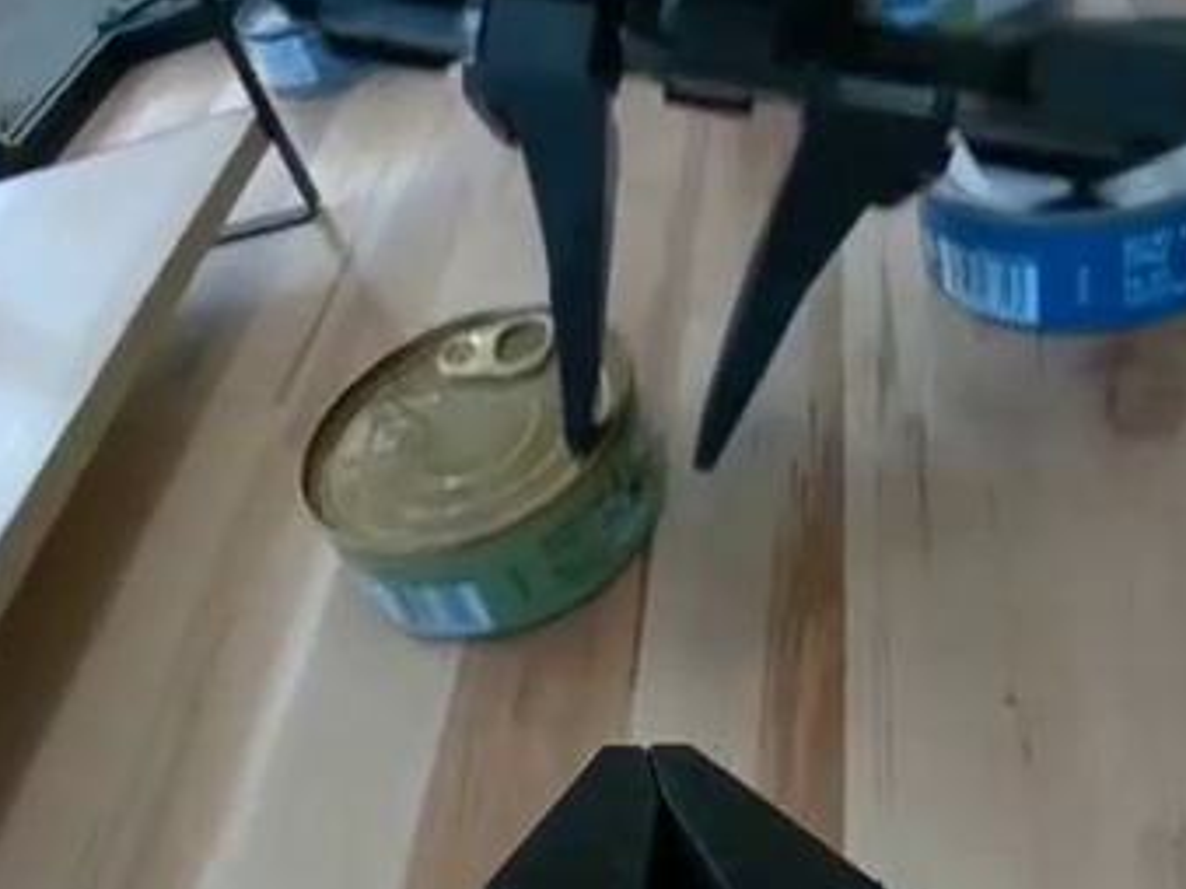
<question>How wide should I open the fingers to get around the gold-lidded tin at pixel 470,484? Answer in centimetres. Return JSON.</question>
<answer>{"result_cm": 7.6}</answer>
